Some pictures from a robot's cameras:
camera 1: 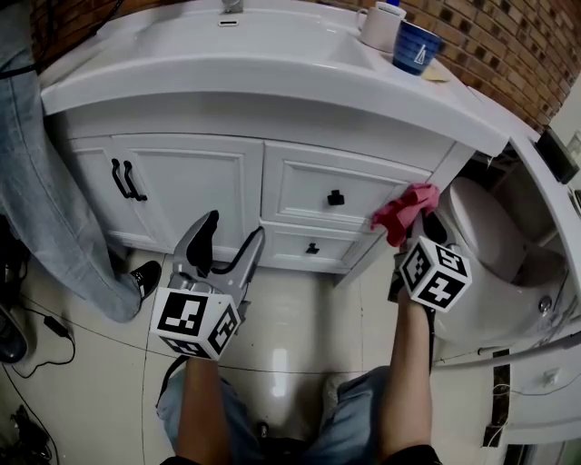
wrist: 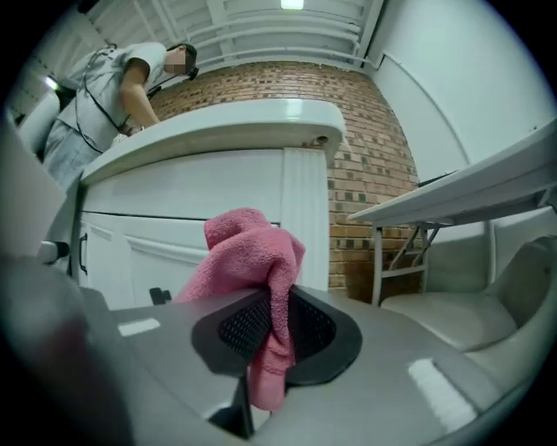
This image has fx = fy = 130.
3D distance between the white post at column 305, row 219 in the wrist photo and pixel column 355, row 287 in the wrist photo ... 0.627 m
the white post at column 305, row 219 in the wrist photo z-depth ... 0.131 m
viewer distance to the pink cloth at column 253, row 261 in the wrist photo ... 0.097 m
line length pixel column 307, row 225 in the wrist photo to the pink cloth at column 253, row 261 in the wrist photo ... 0.065 m
